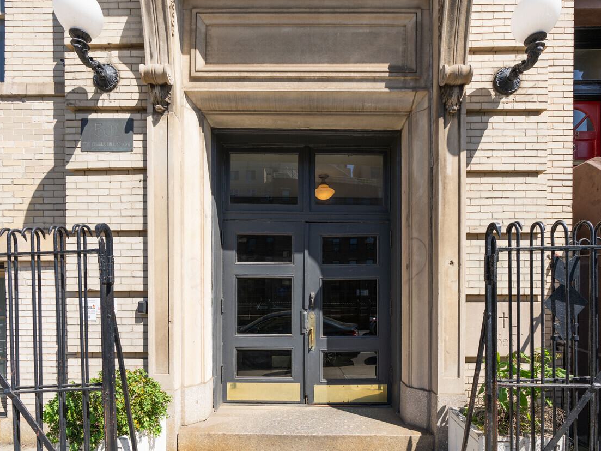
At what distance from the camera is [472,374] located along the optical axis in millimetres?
4051

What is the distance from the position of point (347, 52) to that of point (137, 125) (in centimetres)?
228

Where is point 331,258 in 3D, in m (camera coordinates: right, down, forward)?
(0.36, 0.39, 4.83)

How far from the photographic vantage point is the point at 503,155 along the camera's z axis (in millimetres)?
4062

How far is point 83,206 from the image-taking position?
418 cm

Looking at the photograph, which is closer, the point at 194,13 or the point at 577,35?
the point at 194,13

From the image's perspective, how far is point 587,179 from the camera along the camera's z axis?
4.89 m

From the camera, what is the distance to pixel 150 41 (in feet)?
13.1

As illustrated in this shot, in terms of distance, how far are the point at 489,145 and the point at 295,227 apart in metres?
2.25

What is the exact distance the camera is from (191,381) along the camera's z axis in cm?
422

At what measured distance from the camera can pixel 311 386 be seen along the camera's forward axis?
4748 millimetres

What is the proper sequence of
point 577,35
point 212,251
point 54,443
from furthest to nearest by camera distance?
point 577,35 → point 212,251 → point 54,443

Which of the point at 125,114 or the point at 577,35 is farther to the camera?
the point at 577,35

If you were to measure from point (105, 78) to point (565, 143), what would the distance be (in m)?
4.89

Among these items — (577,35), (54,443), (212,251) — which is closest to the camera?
(54,443)

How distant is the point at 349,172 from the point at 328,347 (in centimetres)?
209

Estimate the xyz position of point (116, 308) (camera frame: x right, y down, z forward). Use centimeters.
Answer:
(-185, 84, 413)

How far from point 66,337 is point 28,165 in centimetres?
260

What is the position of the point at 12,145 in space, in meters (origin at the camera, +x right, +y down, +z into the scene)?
(-3.22, -0.89, 4.60)

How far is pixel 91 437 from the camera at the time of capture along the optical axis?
11.2ft

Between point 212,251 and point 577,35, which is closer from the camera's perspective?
point 212,251

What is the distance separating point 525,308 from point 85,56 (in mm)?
4959

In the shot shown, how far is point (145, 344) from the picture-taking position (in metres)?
4.14
